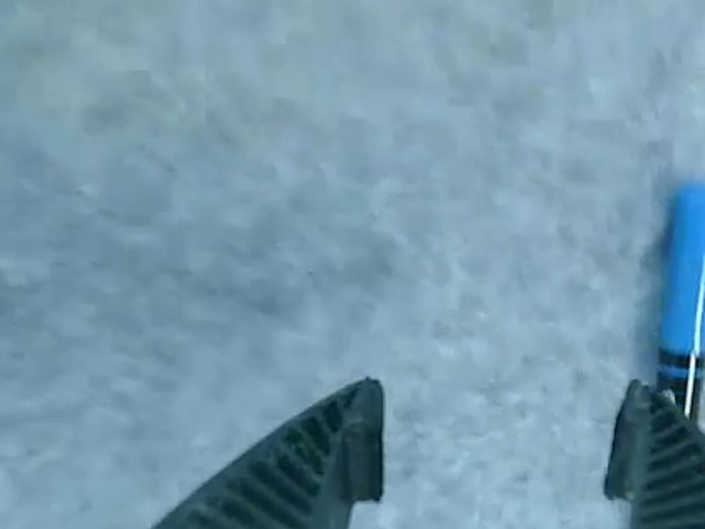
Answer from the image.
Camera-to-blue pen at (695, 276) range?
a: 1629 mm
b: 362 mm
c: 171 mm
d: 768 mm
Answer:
c
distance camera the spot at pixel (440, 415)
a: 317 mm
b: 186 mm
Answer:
b
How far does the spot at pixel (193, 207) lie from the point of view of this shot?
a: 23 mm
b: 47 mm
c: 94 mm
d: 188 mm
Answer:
d
